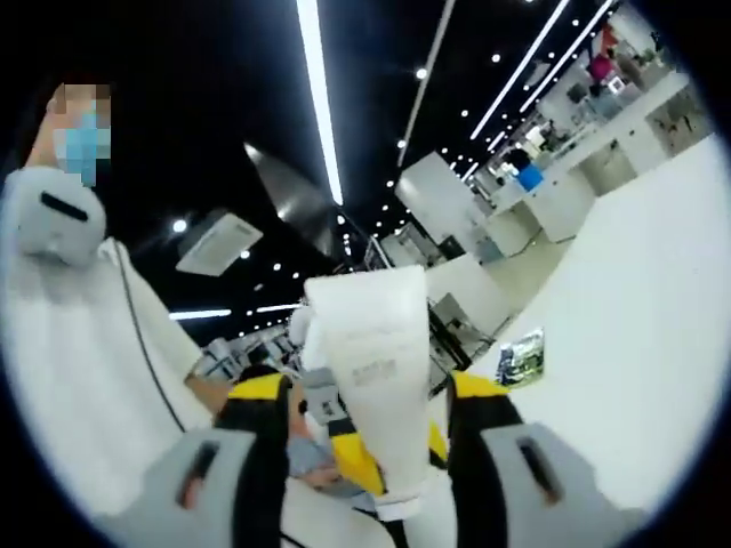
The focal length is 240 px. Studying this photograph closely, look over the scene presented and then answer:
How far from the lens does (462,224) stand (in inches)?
172.96

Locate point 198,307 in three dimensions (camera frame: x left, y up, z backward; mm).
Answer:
(3340, -717, -3841)

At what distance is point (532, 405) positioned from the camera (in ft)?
0.890

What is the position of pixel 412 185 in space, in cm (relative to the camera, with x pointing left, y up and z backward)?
(-93.3, 175.8, -461.7)

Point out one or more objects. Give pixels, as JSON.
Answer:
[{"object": "table", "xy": [639, 344]}]

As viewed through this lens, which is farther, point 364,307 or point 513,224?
point 513,224

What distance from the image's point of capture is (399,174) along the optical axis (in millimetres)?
4798

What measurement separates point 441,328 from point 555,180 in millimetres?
2296

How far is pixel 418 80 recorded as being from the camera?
2416 mm

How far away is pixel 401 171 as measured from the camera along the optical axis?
4.767 meters

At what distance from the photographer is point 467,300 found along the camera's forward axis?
1975 millimetres

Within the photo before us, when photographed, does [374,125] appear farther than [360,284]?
Yes

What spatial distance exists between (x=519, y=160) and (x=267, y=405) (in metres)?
5.374

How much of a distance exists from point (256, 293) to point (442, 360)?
4647mm

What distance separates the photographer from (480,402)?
0.236 feet

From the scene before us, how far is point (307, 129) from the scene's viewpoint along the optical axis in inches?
91.61

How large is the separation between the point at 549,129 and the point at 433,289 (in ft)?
17.924

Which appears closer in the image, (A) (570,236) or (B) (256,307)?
(A) (570,236)
